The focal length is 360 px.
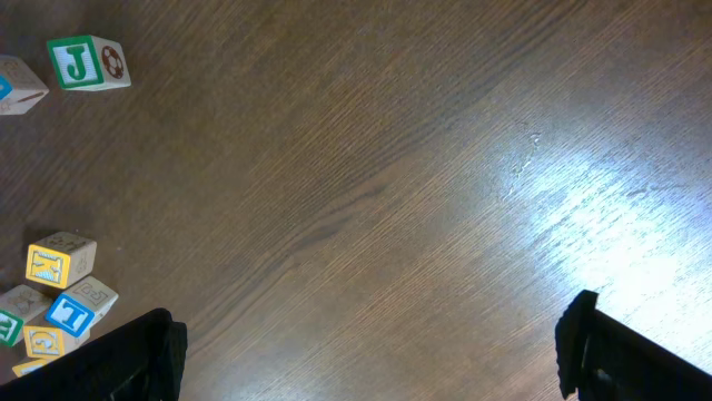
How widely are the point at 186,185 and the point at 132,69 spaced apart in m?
0.09

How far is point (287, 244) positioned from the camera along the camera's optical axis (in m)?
0.30

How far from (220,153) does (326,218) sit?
0.10m

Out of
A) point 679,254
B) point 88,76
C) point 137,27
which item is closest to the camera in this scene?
point 88,76

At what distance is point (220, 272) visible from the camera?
0.31m

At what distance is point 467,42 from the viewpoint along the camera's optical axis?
10.28 inches

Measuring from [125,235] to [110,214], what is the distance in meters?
0.02

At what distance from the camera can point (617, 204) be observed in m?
0.29

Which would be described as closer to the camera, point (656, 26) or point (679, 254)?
point (656, 26)

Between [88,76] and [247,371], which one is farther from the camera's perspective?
[247,371]

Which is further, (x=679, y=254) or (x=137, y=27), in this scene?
(x=679, y=254)

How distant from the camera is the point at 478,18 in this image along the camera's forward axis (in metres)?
0.26

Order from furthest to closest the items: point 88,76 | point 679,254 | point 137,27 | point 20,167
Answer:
point 679,254 → point 20,167 → point 137,27 → point 88,76

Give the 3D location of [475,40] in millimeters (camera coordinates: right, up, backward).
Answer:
(89, 115, -261)

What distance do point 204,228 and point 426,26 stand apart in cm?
23.3

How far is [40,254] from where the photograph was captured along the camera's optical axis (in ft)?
0.88

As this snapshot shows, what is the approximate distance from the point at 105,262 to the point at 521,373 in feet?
1.26

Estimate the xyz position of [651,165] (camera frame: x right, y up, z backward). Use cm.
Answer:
(23.8, 2.7, -28.5)

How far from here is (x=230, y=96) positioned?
270 mm

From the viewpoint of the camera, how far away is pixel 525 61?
26.5cm

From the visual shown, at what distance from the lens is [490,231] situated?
0.30 meters

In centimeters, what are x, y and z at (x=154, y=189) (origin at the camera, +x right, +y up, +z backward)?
(-15.9, 0.8, -28.8)

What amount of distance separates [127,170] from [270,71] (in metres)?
0.14
